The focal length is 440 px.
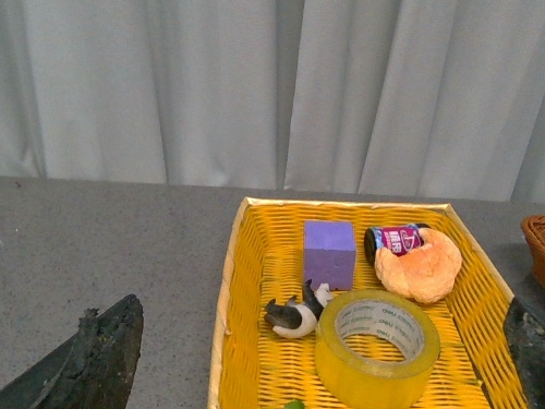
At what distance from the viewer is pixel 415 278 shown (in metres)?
0.465

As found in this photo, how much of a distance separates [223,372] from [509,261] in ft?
1.460

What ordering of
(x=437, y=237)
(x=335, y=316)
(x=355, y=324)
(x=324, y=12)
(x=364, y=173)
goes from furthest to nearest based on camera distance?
1. (x=364, y=173)
2. (x=324, y=12)
3. (x=437, y=237)
4. (x=355, y=324)
5. (x=335, y=316)

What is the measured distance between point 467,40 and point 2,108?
0.700 m

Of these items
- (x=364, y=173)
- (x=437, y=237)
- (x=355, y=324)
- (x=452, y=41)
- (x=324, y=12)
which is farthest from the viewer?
(x=364, y=173)

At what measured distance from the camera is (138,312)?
97 mm

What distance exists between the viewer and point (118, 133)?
689mm

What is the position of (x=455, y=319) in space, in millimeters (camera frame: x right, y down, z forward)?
(202, 127, 469)

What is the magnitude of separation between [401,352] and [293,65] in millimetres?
420

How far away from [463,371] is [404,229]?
0.183m

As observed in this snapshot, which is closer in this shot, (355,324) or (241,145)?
(355,324)

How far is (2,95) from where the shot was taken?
2.223 ft

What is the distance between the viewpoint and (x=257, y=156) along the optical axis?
27.64 inches

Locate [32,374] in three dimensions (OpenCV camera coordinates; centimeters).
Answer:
(-4.0, 2.8, 7.1)

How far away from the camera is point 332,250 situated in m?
0.476

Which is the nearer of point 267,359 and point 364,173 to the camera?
point 267,359

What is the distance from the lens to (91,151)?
70.8cm

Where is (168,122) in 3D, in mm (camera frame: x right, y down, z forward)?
(-165, -129, 700)

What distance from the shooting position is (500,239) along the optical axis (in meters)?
0.629

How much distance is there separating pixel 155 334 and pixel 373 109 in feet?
1.476

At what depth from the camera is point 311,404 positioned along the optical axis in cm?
37.4

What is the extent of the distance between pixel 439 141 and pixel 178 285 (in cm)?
46.2

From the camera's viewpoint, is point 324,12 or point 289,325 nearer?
point 289,325
